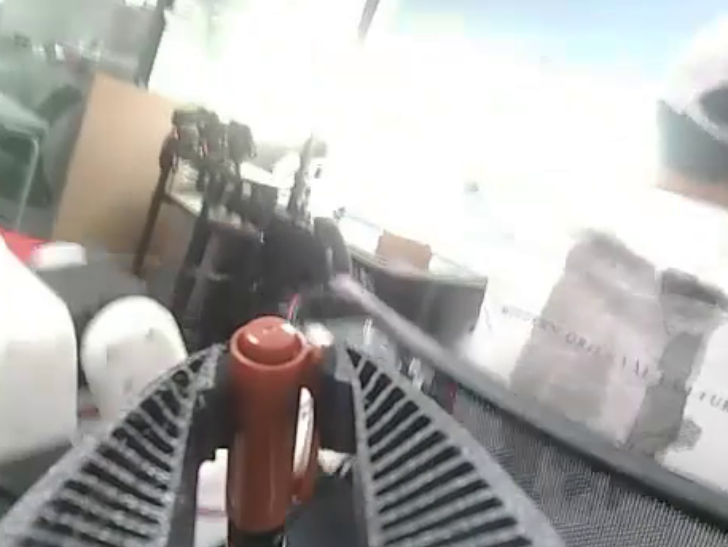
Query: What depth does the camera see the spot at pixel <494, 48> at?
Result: It's about 2.92 meters away.
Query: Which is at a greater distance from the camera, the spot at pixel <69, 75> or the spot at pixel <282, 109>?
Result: The spot at pixel <282, 109> is the farther one.
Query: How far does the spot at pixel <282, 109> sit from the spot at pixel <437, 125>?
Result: Around 0.69 meters.
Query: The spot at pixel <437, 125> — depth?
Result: I'd estimate 3.02 meters.
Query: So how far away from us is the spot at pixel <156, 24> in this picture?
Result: Roughly 2.91 meters.
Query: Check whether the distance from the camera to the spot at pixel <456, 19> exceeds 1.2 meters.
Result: Yes.
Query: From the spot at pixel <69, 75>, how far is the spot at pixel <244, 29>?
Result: Best guess: 0.77 meters.
